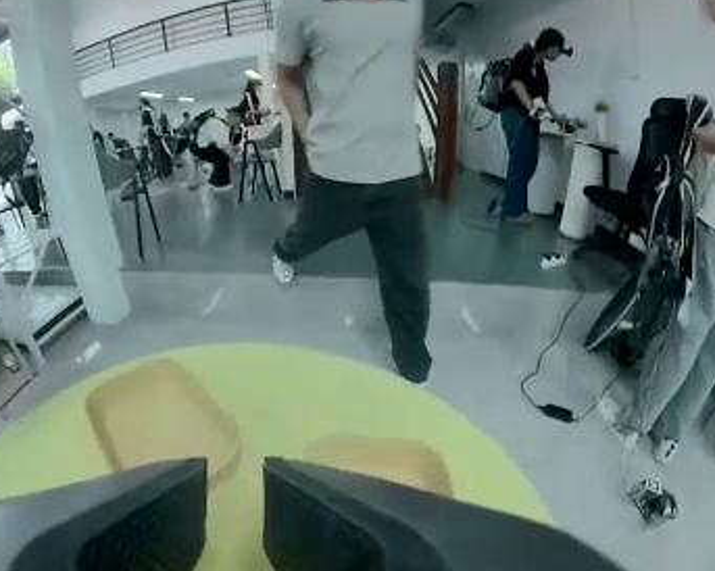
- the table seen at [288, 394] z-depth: 34.8 cm
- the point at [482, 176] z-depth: 490.0 cm
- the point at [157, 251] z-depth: 181.5 cm
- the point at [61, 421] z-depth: 23.2 cm
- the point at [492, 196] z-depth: 361.4 cm
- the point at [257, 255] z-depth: 182.3 cm
